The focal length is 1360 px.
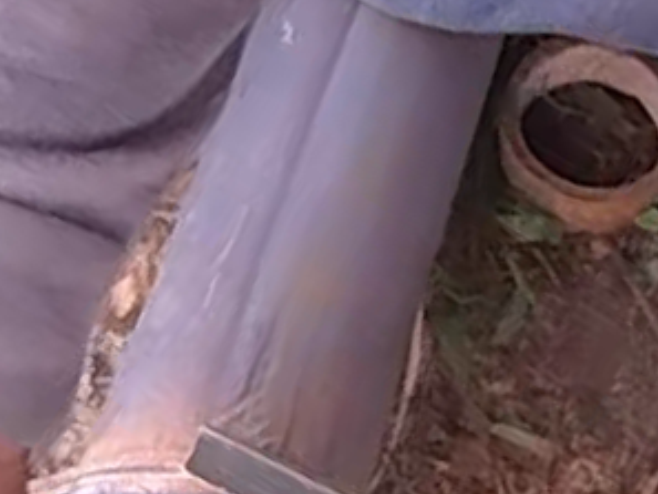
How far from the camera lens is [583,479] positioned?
560mm

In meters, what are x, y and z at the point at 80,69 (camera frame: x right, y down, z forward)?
(-0.048, -0.034, 0.273)

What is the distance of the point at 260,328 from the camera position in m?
0.465

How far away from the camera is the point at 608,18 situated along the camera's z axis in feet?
1.606

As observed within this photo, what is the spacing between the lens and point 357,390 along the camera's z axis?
0.480 metres

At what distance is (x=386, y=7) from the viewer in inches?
19.92

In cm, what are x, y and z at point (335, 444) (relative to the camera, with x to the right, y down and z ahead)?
(0.3, 6.8, 46.9)

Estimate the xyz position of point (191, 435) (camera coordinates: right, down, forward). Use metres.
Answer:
(-0.044, 0.061, 0.447)

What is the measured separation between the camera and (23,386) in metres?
0.272

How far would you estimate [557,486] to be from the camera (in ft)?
1.837

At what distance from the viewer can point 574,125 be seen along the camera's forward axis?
620 millimetres

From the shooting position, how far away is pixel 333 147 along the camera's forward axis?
1.617ft
